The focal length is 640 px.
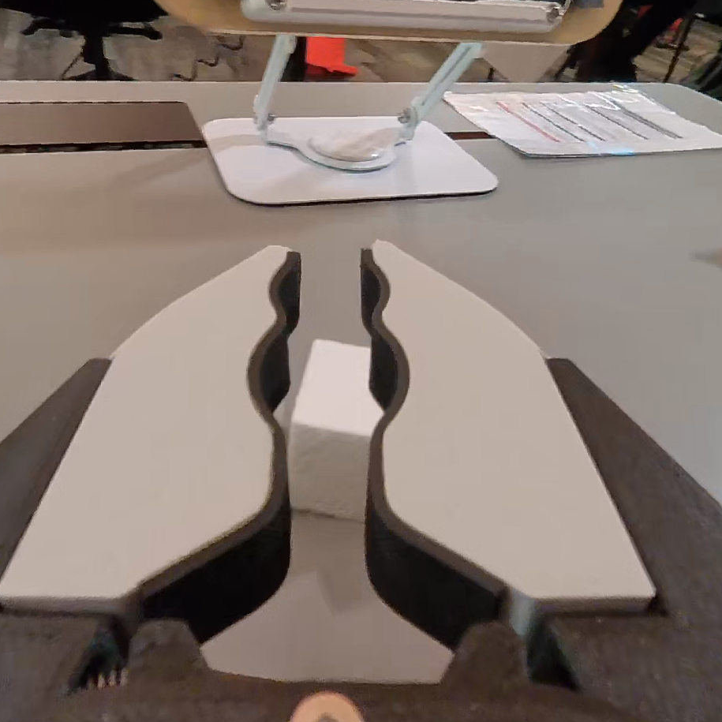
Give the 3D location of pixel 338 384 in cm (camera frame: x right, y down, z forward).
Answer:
(-0.9, 0.6, 24.3)

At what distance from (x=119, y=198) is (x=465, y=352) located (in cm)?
39.8

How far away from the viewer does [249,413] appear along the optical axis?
86mm

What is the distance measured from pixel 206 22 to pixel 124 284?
6.36 inches

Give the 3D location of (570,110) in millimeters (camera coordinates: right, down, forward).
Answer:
(239, -295, 713)

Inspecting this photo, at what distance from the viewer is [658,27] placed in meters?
2.41

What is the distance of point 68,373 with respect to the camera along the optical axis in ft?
0.97

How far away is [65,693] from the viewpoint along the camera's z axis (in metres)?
0.06

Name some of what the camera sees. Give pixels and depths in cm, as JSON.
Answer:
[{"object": "white foam cube", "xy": [331, 425], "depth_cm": 22.7}, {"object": "grey worktop", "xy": [605, 323], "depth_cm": 38.7}]

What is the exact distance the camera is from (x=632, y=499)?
0.250ft

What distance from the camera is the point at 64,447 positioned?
8.1 cm

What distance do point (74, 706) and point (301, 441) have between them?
0.18 meters

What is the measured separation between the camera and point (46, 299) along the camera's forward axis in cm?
33.4

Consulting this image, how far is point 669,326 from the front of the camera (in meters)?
0.39
